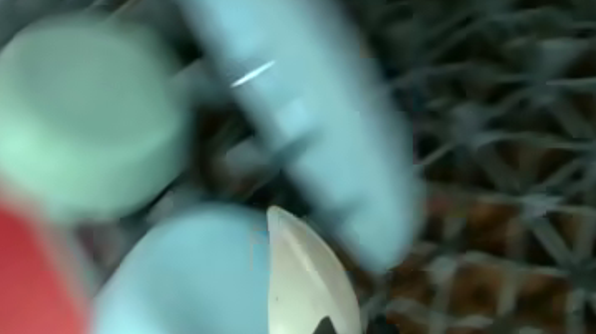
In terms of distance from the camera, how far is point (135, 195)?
317mm

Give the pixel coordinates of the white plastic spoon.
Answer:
[310, 281]

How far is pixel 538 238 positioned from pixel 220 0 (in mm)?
229

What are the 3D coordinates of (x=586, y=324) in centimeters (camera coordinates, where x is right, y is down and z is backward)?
(16.7, 9.2, -29.9)

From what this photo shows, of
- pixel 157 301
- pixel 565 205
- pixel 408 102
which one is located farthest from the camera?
pixel 408 102

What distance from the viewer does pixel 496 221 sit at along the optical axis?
0.317m

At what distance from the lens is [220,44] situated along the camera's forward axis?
1.089 ft

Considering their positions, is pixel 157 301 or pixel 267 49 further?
pixel 267 49

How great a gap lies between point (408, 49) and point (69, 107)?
0.650 ft

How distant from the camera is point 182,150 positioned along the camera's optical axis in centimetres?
33.5

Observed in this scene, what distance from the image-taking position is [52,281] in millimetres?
420

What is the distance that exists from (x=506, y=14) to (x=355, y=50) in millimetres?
98

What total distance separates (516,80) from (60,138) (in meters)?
0.255

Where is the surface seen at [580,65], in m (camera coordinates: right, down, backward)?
(0.170, -0.061, -0.306)

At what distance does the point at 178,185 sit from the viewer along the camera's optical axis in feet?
1.227

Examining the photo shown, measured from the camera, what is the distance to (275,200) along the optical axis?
352 mm

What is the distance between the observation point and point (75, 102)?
0.290 m

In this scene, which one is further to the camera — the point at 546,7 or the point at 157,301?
the point at 546,7
